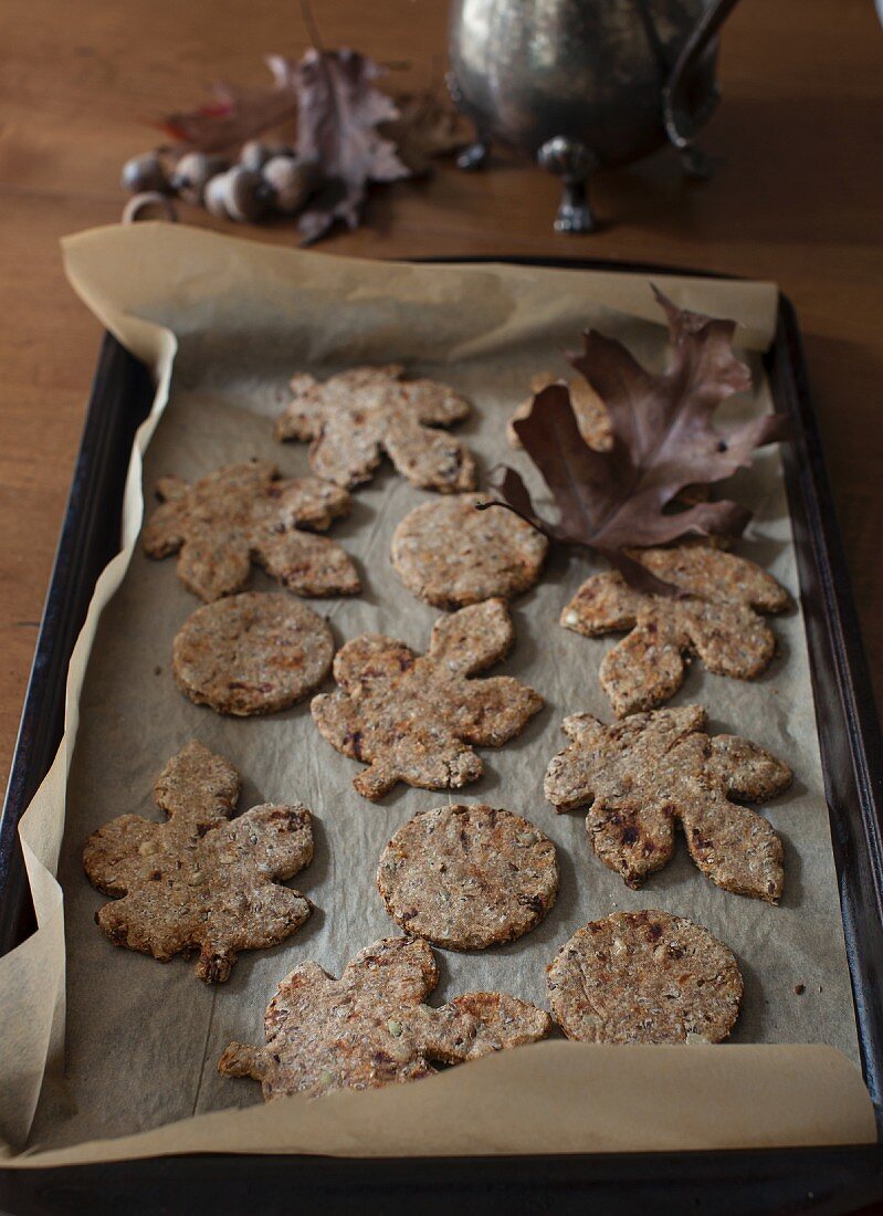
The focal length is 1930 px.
Estimate the physical length of the round cracker @ [643, 981] from the picture. (Unit: centimetres) 5.5 centimetres
What is the maximum extent of the metal pot foot @ [571, 181], in centimetres? 3.9 centimetres
Could you tell me the width of the brown dried leaf @ [642, 447], in centimetres? 8.3 centimetres
depth check: the brown dried leaf @ [642, 447] vs the round cracker @ [643, 981], which is farther the brown dried leaf
Depth check: which is nearer the camera, the leaf-shaped cracker @ [376, 1025] or the acorn cluster? the leaf-shaped cracker
